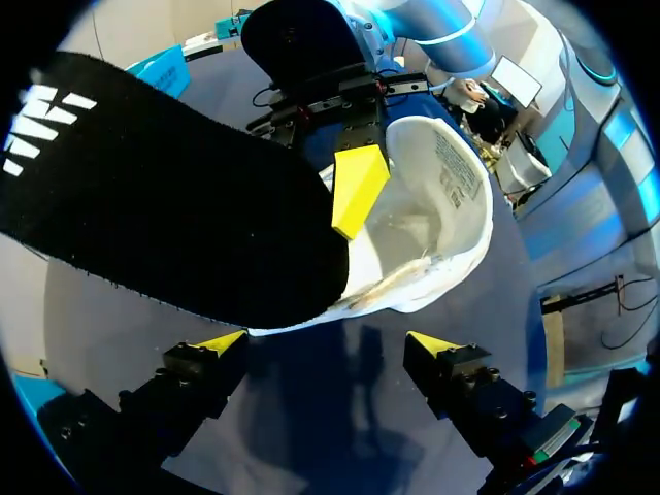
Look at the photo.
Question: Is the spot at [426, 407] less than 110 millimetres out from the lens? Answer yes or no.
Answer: No.

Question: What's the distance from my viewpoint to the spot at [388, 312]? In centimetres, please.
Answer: ~20.7 centimetres.

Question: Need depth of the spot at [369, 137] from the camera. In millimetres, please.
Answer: ~89 millimetres.

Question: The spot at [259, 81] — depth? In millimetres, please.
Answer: ~360 millimetres.

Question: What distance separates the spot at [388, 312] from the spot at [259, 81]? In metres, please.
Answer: ~0.515 metres.

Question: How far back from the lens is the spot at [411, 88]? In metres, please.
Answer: ~0.098 metres.

